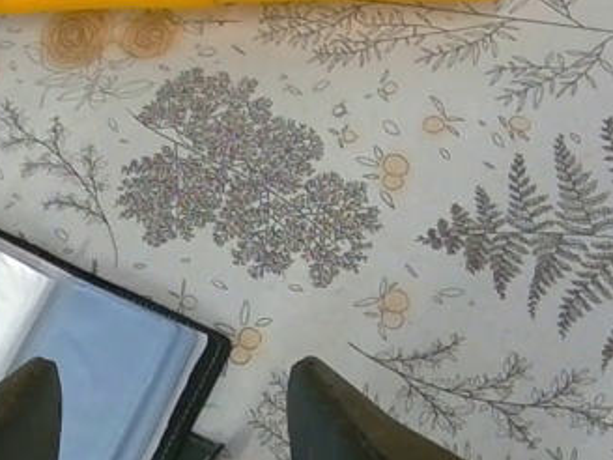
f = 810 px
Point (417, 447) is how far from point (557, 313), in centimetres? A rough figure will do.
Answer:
24
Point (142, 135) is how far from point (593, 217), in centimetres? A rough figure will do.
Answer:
20
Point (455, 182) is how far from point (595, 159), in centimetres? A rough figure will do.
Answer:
5
